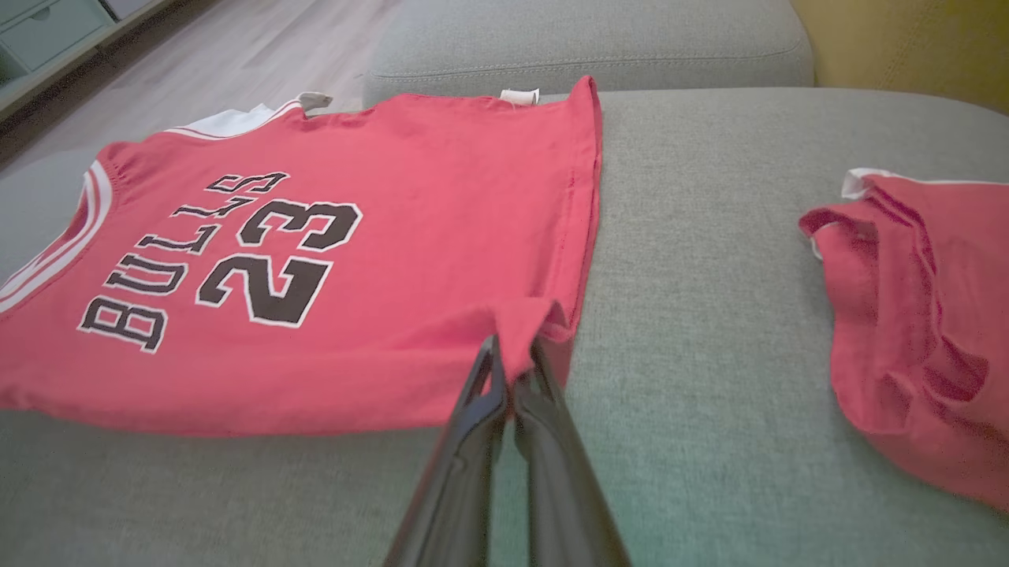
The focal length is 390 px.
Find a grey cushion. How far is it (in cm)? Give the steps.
Location: (463, 48)
Endpoints: (375, 53), (805, 34)
Size in the image = √((805 - 375)² + (53 - 34)²) = 430 px
Real size ≈ 50.7 cm
Depth = focal length · real size / size in the image = 390 · 50.7 / 430 = 46.0 cm
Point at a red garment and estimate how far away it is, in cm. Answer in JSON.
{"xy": [912, 242], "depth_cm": 14.0}
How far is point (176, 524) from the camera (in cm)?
16.0
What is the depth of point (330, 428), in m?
0.163
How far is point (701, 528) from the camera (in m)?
0.137
